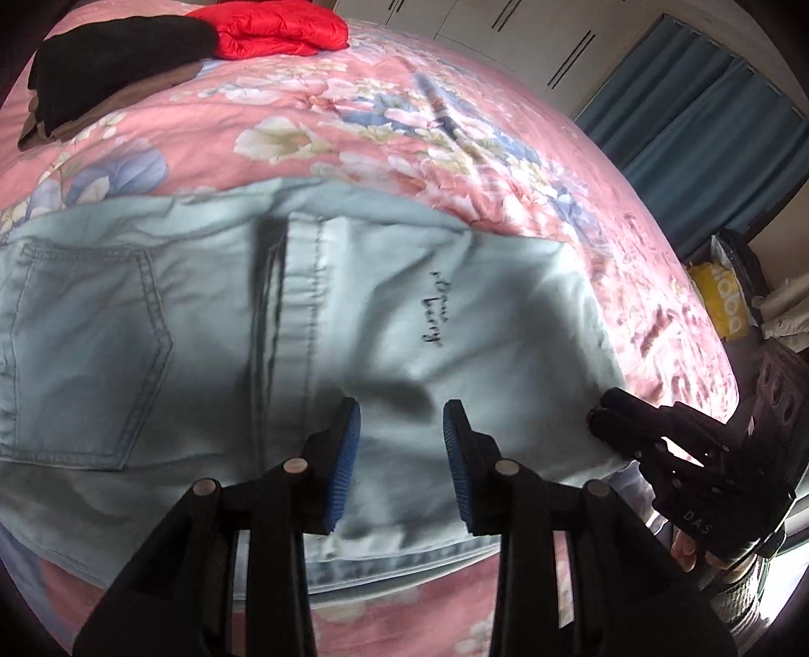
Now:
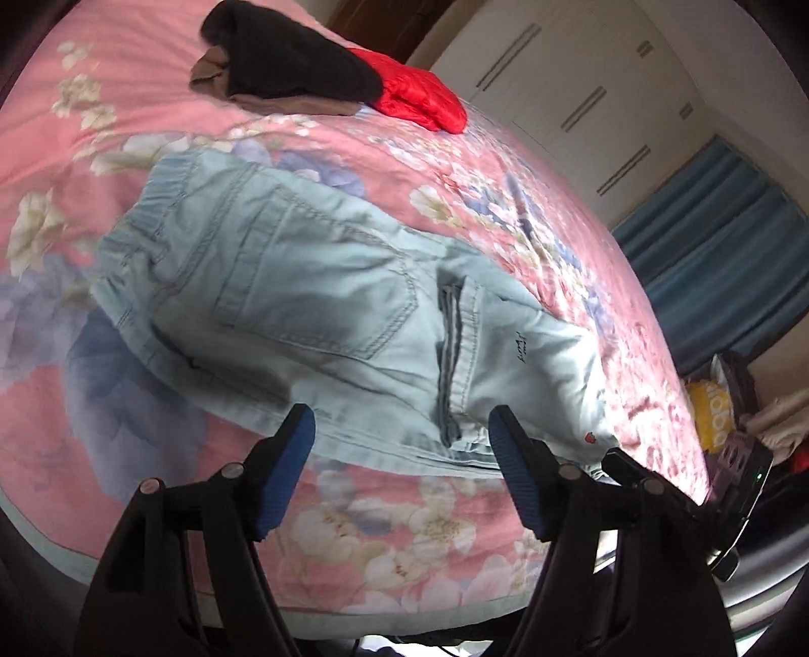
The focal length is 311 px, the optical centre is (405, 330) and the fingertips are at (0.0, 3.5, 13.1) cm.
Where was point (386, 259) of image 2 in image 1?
[118, 283]
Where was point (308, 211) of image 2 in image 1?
[50, 261]
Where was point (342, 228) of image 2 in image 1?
[76, 265]
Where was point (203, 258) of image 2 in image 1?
out of view
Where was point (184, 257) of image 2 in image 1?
out of view
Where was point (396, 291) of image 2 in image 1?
[136, 334]
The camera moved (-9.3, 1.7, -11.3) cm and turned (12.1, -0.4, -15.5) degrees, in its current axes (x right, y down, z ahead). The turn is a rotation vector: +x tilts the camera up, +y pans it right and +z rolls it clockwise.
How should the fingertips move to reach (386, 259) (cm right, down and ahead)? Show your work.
Same point in image 1: (118, 283)
Lens distortion: too large to triangulate
Depth by eye ≈ 20.3 cm
Right of the camera = (x - centre x) · depth / focal length = (386 - 405) · 20.3 / 311 = -1.2 cm
Down from the camera = (y - centre y) · depth / focal length = (259 - 330) · 20.3 / 311 = -4.6 cm
From the fingertips = (right, down, depth) - fingertips = (-1.2, -4.6, 20.3) - (0.0, 3.5, 13.1) = (-1.2, -8.1, 7.2) cm
Would closing now pinch that exact spot? no
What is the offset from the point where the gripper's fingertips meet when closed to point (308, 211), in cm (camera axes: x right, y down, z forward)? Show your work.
Same point in image 1: (50, 261)
Lens distortion: too large to triangulate
Depth by eye ≈ 19.0 cm
Right of the camera ≈ -6.5 cm
Down from the camera ≈ -8.0 cm
From the fingertips = (right, down, depth) - fingertips = (-6.5, -8.0, 19.0) - (0.0, 3.5, 13.1) = (-6.5, -11.5, 5.9) cm
Would closing now pinch that exact spot? no
